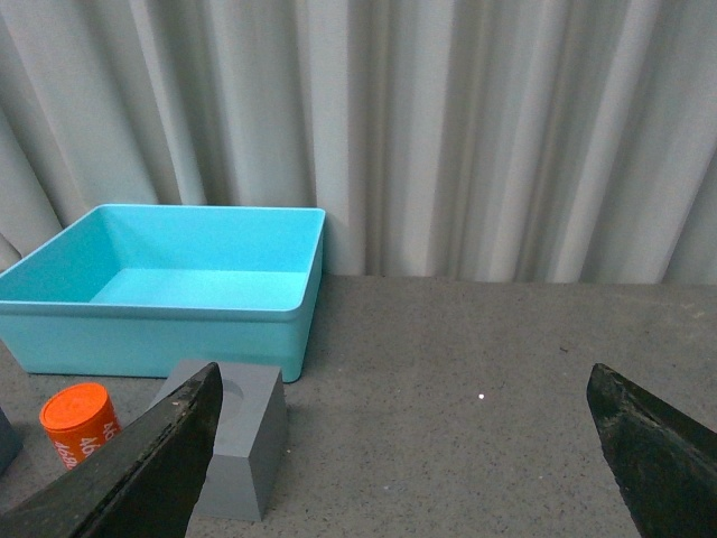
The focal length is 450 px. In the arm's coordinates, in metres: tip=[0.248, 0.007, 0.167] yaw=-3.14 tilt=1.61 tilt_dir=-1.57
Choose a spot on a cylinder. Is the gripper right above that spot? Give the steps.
Cylinder: at (82, 421)
Spot straight below the gripper: below the image
Error right in the image ≈ -0.214 m
Error up in the image ≈ 0.156 m
Image right, in the arm's axes = (cos(yaw), sin(yaw)) = (cos(-3.14), sin(-3.14)) = (-1.000, -0.002)
Image up, in the arm's axes = (-sin(yaw), cos(yaw)) = (0.002, -1.000)
Move = error right · image right + error up · image up = -0.214 · (-1.000, -0.002) + 0.156 · (0.002, -1.000) = (0.214, -0.156) m
Goal = tip + move = (0.248, 0.007) + (0.214, -0.156) = (0.462, -0.149) m
Length of the move = √(0.214² + (-0.156)²) = 0.265 m
Lined up (within 0.02 m)? 0.265 ≥ 0.02, so no
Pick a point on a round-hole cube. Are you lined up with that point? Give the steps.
Round-hole cube: at (241, 450)
Spot straight below the gripper: below the image
Error right in the image ≈ -0.093 m
Error up in the image ≈ 0.135 m
Image right, in the arm's axes = (cos(yaw), sin(yaw)) = (cos(-3.14), sin(-3.14)) = (-1.000, -0.002)
Image up, in the arm's axes = (-sin(yaw), cos(yaw)) = (0.002, -1.000)
Move = error right · image right + error up · image up = -0.093 · (-1.000, -0.002) + 0.135 · (0.002, -1.000) = (0.093, -0.135) m
Goal = tip + move = (0.248, 0.007) + (0.093, -0.135) = (0.341, -0.128) m
Length of the move = √(0.093² + (-0.135)²) = 0.164 m
Lined up (within 0.02 m)? 0.164 ≥ 0.02, so no
